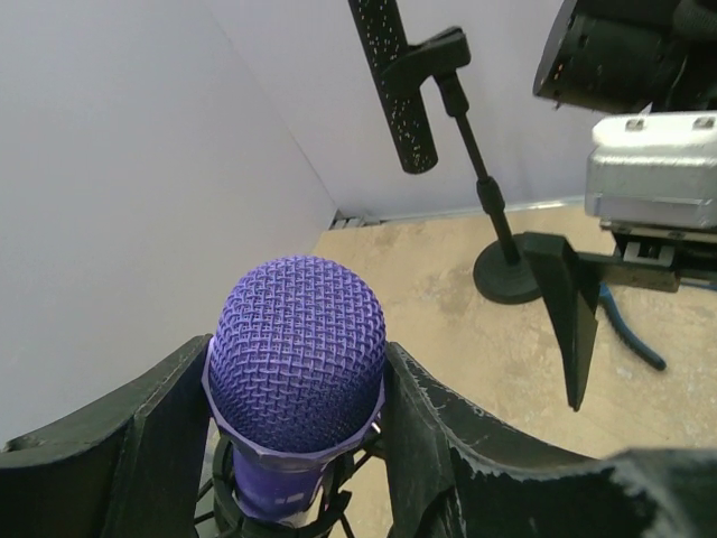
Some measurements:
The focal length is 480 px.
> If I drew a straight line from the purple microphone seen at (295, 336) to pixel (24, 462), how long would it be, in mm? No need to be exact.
64 millimeters
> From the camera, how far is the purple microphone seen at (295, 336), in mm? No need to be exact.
113 millimeters
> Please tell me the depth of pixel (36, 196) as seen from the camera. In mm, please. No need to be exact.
496 millimeters
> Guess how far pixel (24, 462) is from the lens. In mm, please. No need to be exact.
55 millimeters
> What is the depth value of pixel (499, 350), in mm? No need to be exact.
569 millimeters
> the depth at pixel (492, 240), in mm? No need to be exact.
690 millimeters
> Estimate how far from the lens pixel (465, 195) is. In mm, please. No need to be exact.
809 millimeters
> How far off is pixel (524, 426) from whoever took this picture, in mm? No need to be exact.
497 millimeters
